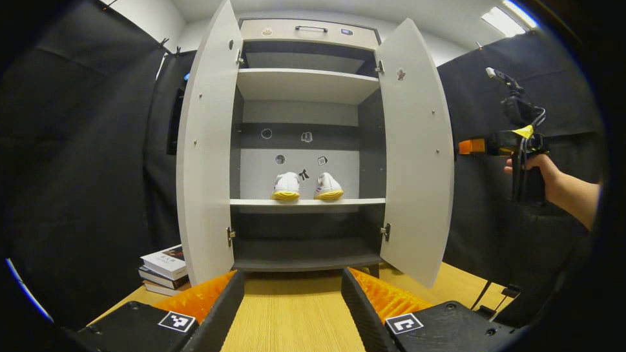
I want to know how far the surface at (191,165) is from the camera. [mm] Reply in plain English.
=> The camera is separated from the surface at (191,165) by 293 millimetres.
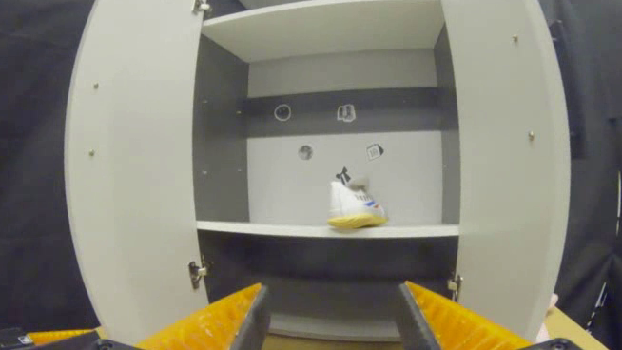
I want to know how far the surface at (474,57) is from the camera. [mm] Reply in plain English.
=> The camera is separated from the surface at (474,57) by 311 millimetres.
